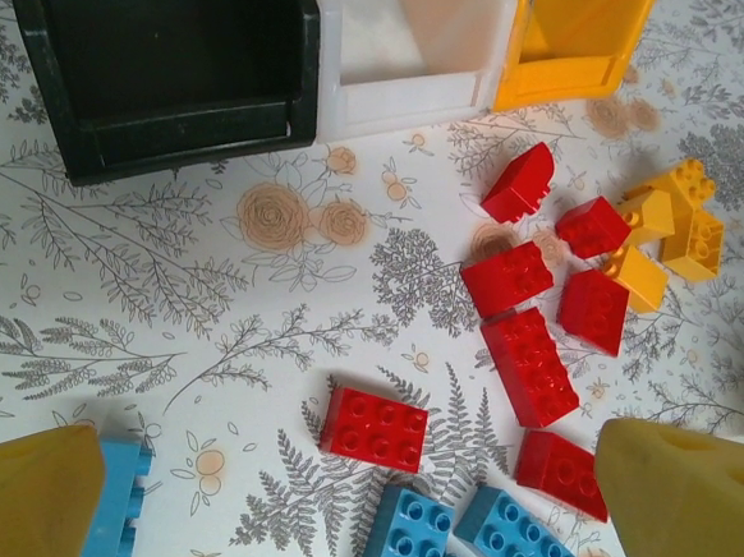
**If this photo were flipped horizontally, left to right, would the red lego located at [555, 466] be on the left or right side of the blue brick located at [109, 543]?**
Left

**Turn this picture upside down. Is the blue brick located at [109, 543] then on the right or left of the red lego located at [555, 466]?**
Right

